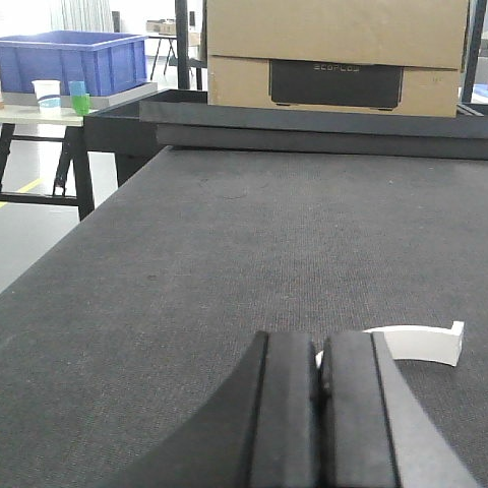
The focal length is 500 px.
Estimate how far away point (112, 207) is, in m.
0.643
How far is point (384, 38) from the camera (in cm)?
88.8
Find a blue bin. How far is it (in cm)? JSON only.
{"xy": [105, 60], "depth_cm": 144.7}
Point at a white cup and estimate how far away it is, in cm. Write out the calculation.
Pixel: (47, 88)
Edge pixels: (46, 80), (46, 114)
Size in the image = 114 - 80 = 34 px
True size: about 8.6 cm
Distance from the camera = focal length * true size / size in the image = 500 * 8.6 / 34 = 126.5 cm
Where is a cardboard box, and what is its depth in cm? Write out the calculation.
Pixel: (241, 81)
Edge pixels: (331, 111), (334, 63)
Size in the image = sqrt((334 - 331)^2 + (111 - 63)^2) = 48 px
True size: about 8.3 cm
Distance from the camera = focal length * true size / size in the image = 500 * 8.3 / 48 = 86.5 cm
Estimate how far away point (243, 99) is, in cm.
91.2
